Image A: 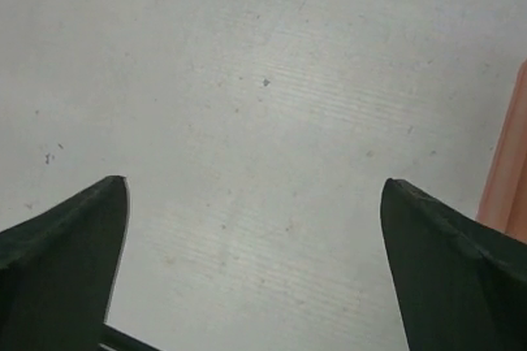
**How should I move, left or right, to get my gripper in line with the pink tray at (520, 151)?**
right

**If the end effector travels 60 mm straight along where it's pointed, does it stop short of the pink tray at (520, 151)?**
yes

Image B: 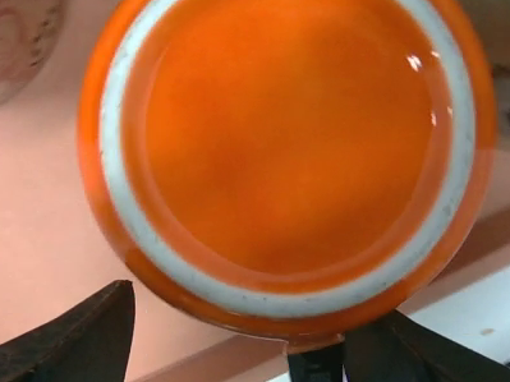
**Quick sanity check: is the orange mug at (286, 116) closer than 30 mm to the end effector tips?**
no

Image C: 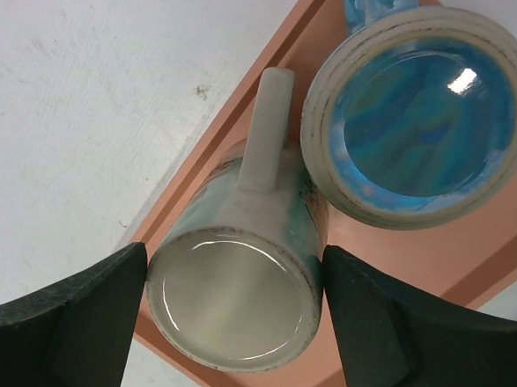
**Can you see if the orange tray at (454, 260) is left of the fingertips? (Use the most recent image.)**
no

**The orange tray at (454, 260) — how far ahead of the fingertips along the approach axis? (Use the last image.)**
about 53 mm

